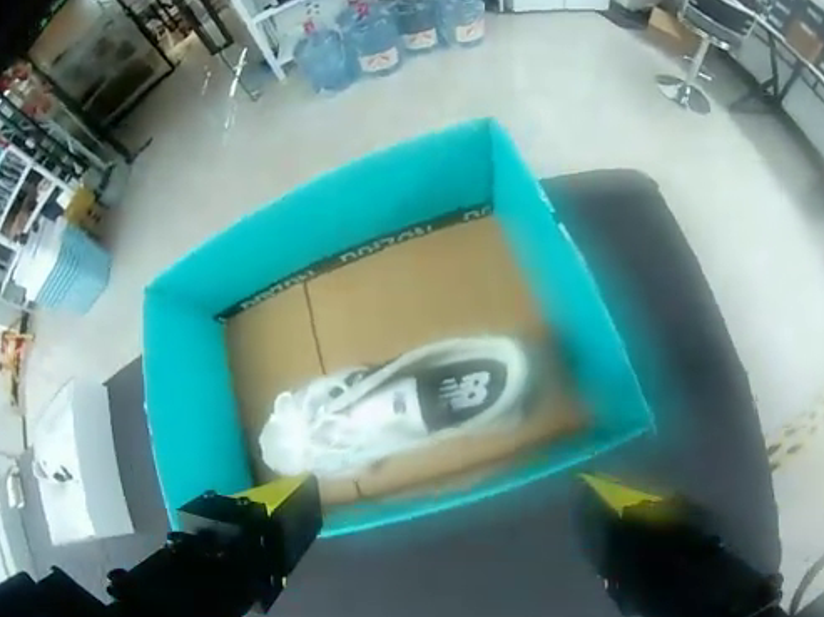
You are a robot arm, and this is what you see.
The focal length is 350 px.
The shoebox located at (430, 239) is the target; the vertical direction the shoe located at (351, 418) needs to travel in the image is up.
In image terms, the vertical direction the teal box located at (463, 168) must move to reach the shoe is down.
